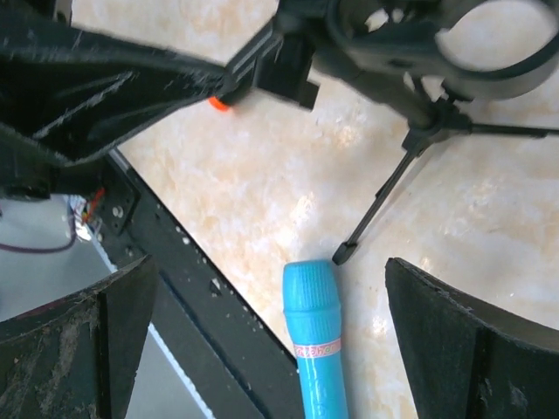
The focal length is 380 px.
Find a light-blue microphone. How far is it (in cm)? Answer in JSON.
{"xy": [310, 288], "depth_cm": 28.1}
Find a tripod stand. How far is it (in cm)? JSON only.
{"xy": [318, 35], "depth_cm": 11.3}
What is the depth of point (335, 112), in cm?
31.5
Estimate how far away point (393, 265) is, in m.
0.14
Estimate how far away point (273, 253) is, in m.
0.35
